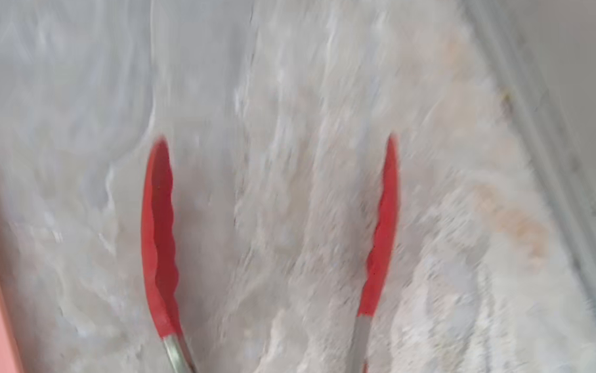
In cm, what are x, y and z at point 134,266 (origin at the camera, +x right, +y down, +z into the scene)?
(-8.3, 4.0, 23.0)

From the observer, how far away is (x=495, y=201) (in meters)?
0.257

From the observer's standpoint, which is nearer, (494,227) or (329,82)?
(494,227)

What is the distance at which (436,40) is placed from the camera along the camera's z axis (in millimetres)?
300

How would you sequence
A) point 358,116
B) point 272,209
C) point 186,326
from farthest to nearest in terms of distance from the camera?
1. point 358,116
2. point 272,209
3. point 186,326

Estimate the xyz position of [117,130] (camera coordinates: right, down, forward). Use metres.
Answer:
(-0.098, -0.025, 0.261)

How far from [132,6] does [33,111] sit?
0.266 ft

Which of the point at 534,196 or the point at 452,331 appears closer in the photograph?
the point at 452,331

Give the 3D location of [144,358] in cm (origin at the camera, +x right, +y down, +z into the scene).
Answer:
(-7.6, 8.0, 21.1)

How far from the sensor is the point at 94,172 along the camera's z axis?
25.0cm

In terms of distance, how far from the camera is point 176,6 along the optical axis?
0.297 meters

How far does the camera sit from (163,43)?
0.286 metres

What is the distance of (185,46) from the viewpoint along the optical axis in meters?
0.286

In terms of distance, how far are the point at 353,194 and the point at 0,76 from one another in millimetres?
200

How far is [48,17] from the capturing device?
0.946 ft

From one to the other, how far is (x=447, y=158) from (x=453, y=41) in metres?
0.077

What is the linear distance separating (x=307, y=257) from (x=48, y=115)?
157 mm

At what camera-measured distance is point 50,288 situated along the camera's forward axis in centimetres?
22.3

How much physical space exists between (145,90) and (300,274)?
0.132 metres

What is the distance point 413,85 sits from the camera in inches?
11.25

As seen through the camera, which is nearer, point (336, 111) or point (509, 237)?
point (509, 237)

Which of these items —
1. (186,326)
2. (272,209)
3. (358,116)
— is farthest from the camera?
(358,116)
